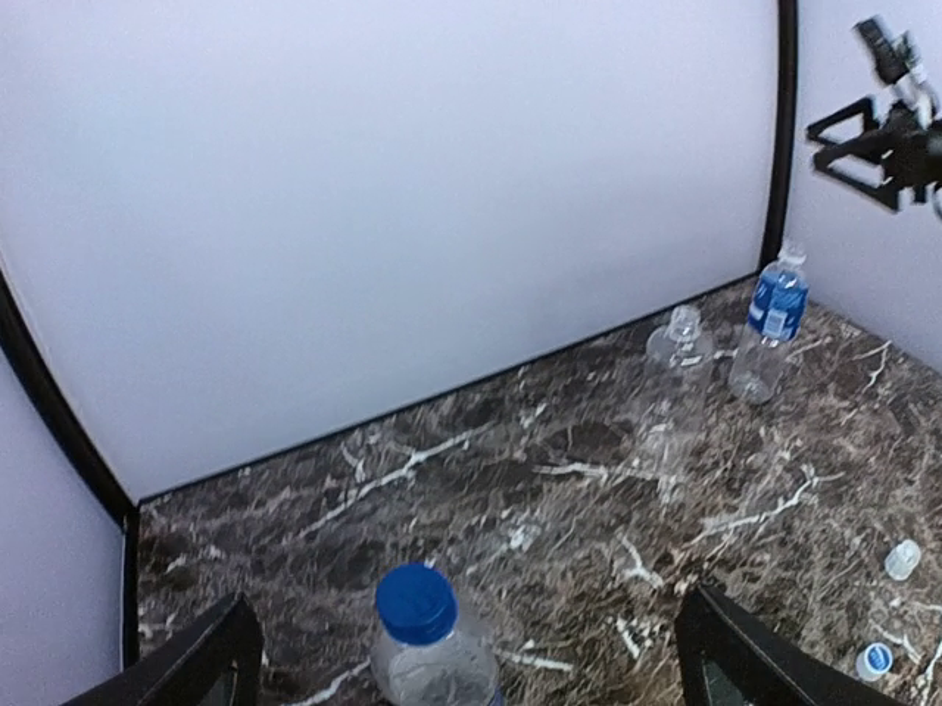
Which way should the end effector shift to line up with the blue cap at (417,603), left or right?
left
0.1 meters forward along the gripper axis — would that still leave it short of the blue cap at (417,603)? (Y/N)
N
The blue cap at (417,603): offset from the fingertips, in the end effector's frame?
left: 0.019 meters, down: 0.071 meters, forward: 0.060 meters
